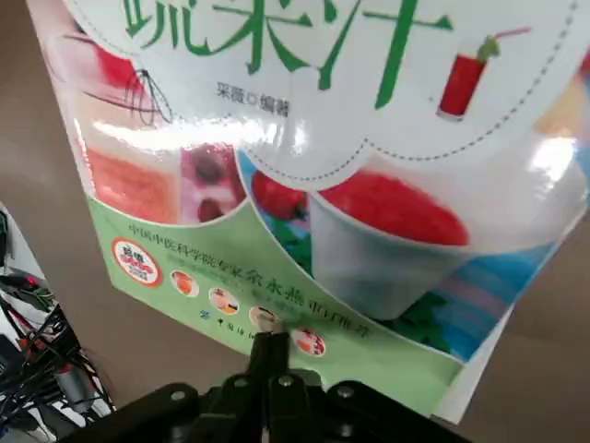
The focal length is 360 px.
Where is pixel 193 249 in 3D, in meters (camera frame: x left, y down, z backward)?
(0.046, 0.012, -0.158)

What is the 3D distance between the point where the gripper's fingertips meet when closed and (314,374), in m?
0.024

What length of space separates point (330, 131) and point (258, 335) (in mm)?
87

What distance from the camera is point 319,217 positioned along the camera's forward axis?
122 millimetres

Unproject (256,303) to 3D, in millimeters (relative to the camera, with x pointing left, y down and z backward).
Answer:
(18, 36, -160)

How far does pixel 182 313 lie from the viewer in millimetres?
191

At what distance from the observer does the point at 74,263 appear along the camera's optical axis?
330mm

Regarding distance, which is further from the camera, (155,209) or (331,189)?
(155,209)

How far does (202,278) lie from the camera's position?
0.548 ft

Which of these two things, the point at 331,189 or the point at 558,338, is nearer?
the point at 331,189

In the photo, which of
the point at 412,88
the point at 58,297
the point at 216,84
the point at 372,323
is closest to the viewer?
the point at 412,88

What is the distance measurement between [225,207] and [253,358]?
0.186 ft

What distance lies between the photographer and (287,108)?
107mm

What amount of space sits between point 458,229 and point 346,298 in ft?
0.166

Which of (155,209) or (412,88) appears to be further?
(155,209)

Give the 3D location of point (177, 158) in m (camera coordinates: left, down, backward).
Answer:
(0.045, -0.024, -0.134)

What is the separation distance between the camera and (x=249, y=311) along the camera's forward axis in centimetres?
16.6

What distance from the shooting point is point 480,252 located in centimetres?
10.7

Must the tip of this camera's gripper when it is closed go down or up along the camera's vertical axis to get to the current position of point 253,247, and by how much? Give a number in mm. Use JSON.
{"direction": "up", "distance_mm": 45}

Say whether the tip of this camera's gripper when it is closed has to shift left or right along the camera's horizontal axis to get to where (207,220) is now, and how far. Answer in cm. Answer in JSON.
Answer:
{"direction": "left", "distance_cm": 2.7}

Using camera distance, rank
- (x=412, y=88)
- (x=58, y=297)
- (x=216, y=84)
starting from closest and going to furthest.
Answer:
(x=412, y=88) < (x=216, y=84) < (x=58, y=297)

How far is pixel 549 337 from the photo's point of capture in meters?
0.155

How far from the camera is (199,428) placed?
0.264 ft

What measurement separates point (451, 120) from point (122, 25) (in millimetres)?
106

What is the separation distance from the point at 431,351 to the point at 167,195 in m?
0.121

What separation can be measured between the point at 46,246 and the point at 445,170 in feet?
1.218

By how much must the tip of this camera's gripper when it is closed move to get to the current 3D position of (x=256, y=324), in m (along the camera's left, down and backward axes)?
(0.010, -0.007, -0.013)
